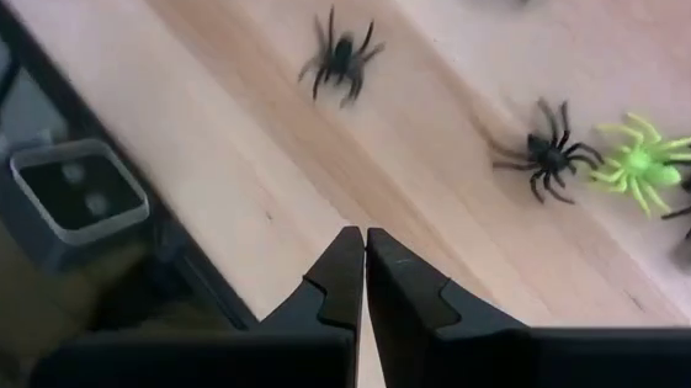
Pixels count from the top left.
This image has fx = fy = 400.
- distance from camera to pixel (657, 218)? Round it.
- That's 13 centimeters.
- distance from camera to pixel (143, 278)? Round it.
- That's 21 centimeters.
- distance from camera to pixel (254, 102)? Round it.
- That's 17 centimeters.
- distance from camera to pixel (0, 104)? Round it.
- That's 22 centimeters.
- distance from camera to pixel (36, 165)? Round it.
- That's 16 centimeters.
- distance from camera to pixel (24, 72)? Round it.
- That's 21 centimeters.
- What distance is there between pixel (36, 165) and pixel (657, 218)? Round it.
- I'd say 23 centimeters.
